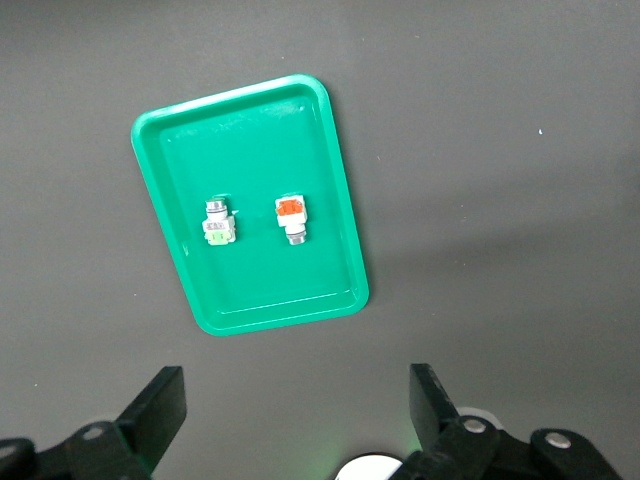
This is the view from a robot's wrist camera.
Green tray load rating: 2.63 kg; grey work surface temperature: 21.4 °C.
Roughly how far is the green tray at <260, 131> from pixel <585, 357> in the actual scene (mm)?
Answer:
~592 millimetres
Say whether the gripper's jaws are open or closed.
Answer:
The gripper's jaws are open.
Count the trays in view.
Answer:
There is one tray.
The green tray at <260, 131> — depth (mm)?
Answer:
~514 millimetres
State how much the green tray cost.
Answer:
Can't tell from the photo.
Which is further into the scene, pixel <585, 357> or pixel <251, 39>?
Answer:
pixel <585, 357>
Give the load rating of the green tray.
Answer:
2.63 kg
